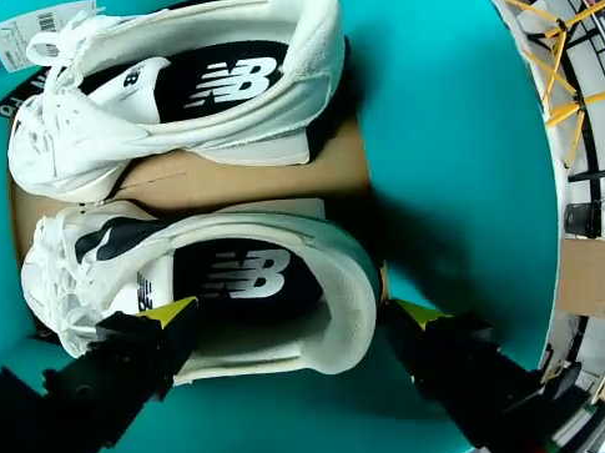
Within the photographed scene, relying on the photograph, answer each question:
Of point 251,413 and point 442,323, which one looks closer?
point 442,323

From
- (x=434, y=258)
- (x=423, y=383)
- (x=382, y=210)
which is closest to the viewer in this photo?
(x=423, y=383)

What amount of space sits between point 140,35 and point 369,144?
16.7 centimetres

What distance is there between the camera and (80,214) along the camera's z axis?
166mm

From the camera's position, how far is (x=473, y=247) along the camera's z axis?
92 mm

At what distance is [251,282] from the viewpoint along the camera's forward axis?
5.82 inches

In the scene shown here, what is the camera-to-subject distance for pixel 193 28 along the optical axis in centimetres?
10.7

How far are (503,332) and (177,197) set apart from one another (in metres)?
0.217

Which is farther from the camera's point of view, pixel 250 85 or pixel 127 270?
pixel 250 85

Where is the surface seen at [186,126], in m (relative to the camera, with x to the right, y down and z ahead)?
(-0.051, -0.043, 0.101)

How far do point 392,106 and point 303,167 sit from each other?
0.081m

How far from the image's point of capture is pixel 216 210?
0.189m

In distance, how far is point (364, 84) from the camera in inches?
6.15

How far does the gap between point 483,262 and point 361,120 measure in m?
0.136

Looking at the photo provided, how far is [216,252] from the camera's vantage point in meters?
0.148

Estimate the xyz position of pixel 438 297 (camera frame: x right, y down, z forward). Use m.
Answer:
(0.073, 0.039, 0.124)

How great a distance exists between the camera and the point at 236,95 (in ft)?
0.457
